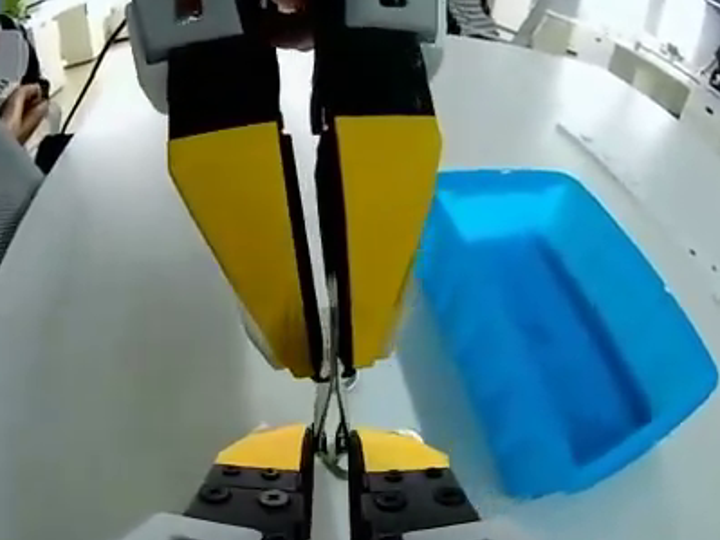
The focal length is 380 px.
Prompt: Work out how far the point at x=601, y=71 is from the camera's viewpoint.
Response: Roughly 31.2 inches

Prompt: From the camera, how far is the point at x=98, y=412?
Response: Roughly 5.5 inches

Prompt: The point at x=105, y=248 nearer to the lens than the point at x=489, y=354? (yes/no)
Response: No

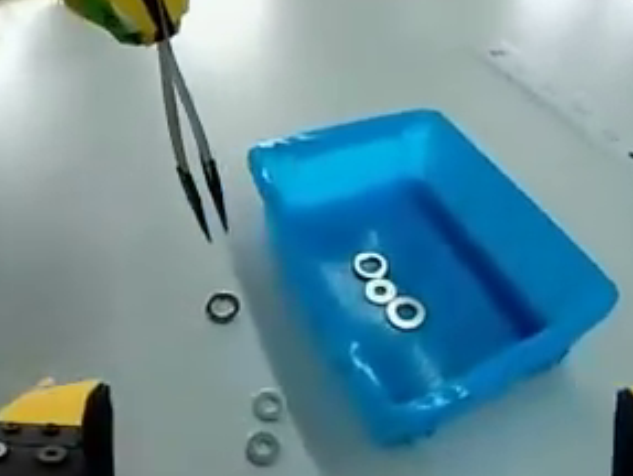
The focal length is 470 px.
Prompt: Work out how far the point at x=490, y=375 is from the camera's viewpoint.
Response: Roughly 6.1 inches

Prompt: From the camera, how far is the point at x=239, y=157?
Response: Roughly 13.0 inches

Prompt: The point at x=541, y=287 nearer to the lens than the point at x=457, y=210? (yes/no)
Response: Yes

